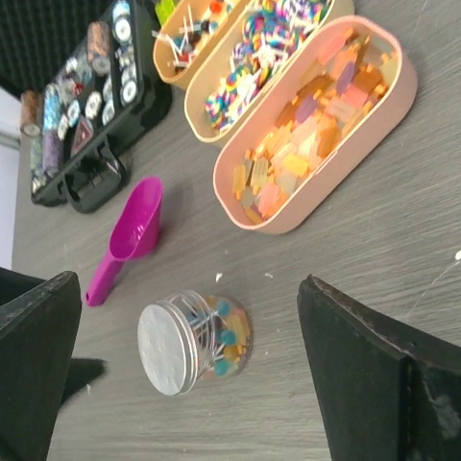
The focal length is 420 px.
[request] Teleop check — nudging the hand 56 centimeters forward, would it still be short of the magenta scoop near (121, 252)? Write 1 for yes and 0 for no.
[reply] 0
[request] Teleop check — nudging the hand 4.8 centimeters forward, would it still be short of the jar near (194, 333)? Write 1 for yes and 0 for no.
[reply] 1
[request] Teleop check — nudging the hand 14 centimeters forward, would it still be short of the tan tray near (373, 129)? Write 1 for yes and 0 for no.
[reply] 1
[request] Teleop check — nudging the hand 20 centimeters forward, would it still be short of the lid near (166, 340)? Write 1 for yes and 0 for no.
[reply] 0
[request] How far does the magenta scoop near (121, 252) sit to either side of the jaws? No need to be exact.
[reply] 9 centimeters left
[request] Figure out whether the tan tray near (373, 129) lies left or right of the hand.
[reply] right
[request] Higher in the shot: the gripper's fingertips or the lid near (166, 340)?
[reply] the gripper's fingertips
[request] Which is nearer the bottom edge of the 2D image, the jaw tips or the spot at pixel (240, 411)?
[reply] the spot at pixel (240, 411)
